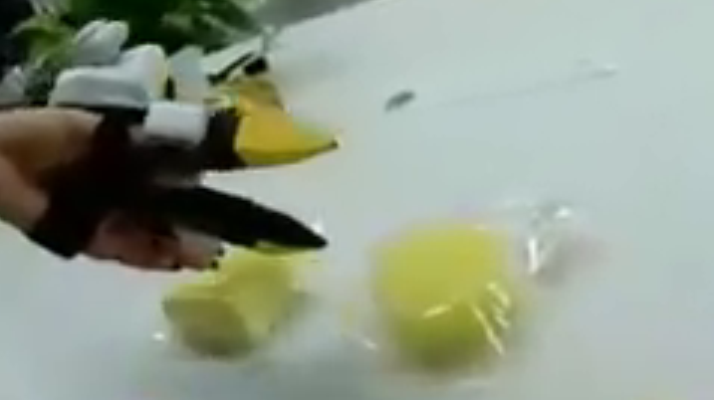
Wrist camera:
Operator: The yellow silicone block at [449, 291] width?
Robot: It's about 8.0 centimetres across.
